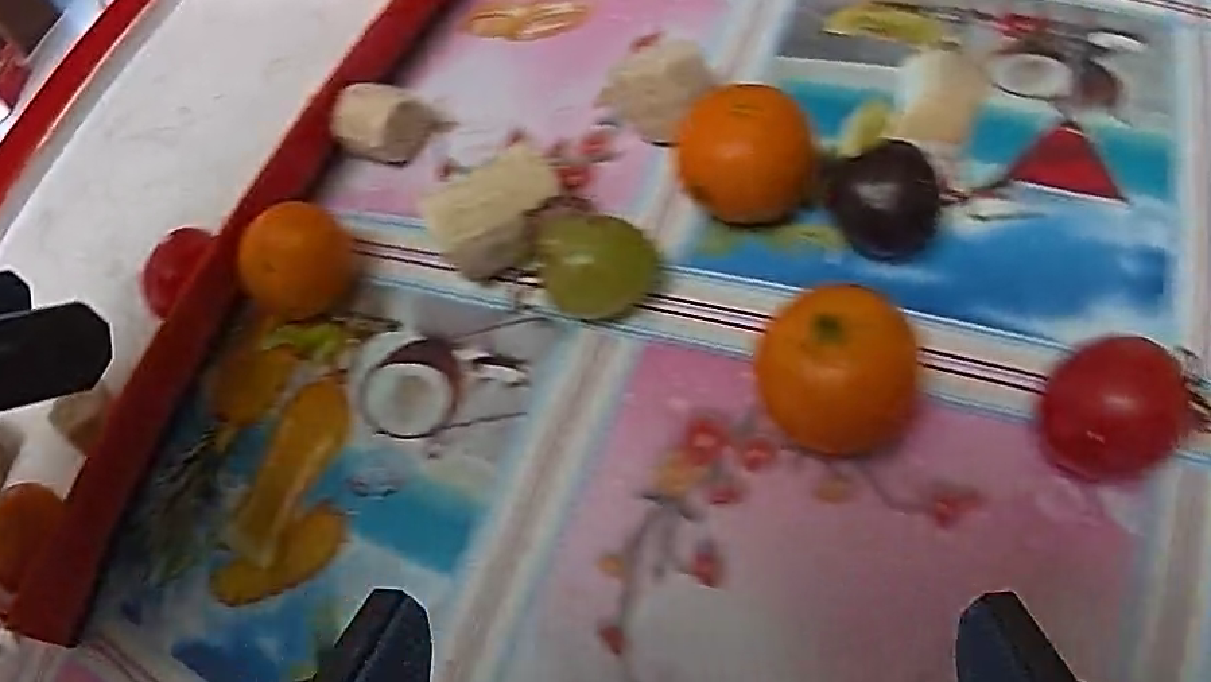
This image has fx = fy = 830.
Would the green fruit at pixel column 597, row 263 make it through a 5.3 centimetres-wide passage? Yes
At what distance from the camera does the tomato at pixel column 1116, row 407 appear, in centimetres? 14.4
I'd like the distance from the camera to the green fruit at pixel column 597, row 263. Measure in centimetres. 19.2
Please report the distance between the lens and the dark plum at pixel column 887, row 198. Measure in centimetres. 18.4
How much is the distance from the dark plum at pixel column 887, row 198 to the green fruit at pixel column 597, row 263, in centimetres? 6.9
